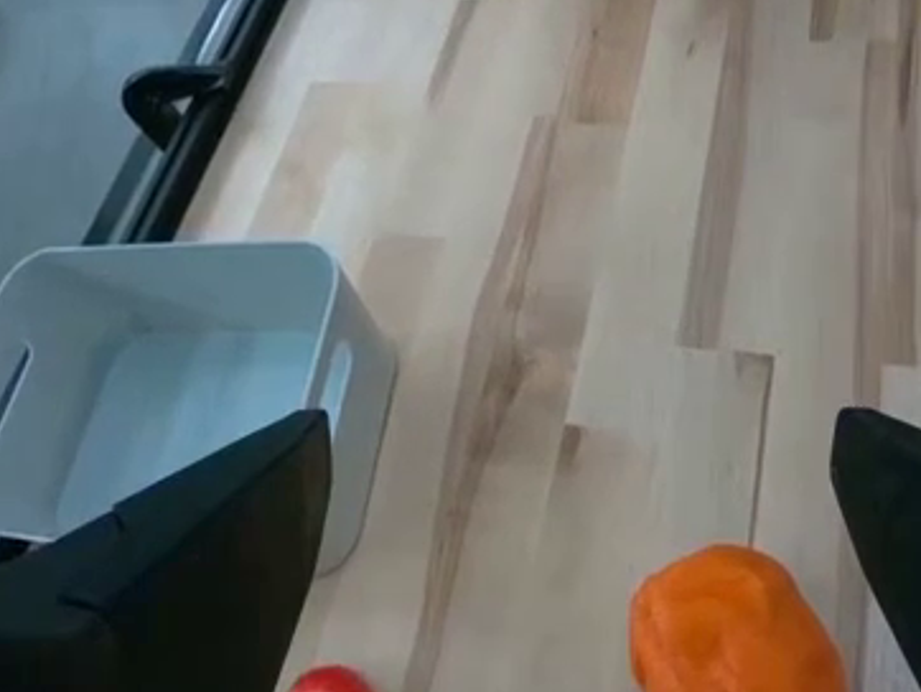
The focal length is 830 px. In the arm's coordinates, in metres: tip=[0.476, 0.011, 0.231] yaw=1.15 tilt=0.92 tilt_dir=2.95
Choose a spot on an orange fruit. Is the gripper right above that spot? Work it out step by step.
Orange fruit: pixel (734, 644)
Where the gripper would land: (709, 638)
Offset right in the image ≈ 0.008 m
Offset up in the image ≈ -0.002 m
Image right, in the arm's axes = (cos(yaw), sin(yaw)) = (cos(1.15), sin(1.15)) = (0.408, 0.913)
Image up, in the arm's axes = (-sin(yaw), cos(yaw)) = (-0.913, 0.408)
Move = offset right · image right + offset up · image up = 0.008 · (0.408, 0.913) + (-0.002) · (-0.913, 0.408) = (0.005, 0.006) m
New position = tip + move = (0.476, 0.011) + (0.005, 0.006) = (0.481, 0.017) m
Length of the move = √(0.005² + 0.006²) = 0.008 m
Lined up (within 0.02 m)? 0.008 < 0.02, so yes
